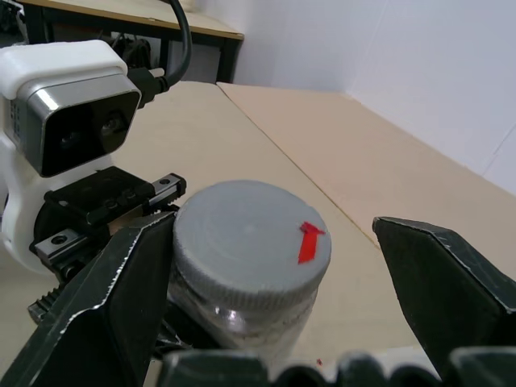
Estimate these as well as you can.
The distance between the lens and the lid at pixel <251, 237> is 8.8 centimeters.
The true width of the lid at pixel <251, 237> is 4.6 centimeters.
